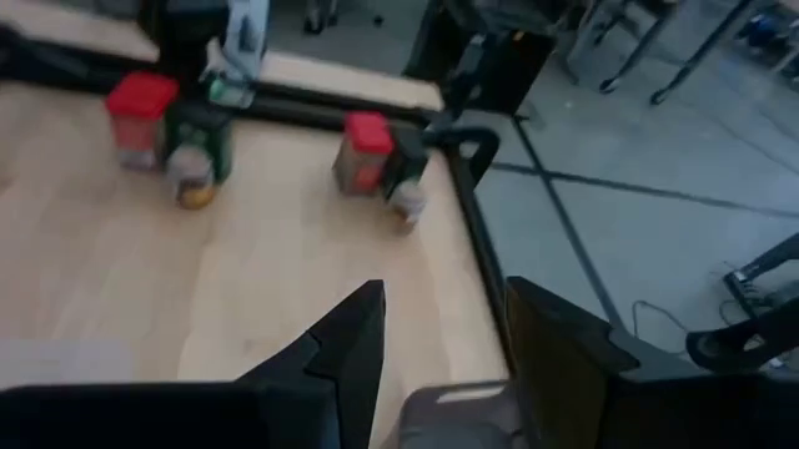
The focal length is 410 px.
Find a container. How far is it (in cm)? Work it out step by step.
Pixel: (142, 95)
Edges: (124, 165), (148, 73)
Apparent span = sqrt((148 - 124)**2 + (165 - 73)**2) = 95 px
Real span ~ 9.8 cm
Distance = focal length * real span / apparent span = 410 * 9.8 / 95 = 42.3 cm
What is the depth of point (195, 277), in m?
0.374
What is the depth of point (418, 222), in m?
0.509
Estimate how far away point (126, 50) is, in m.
0.553
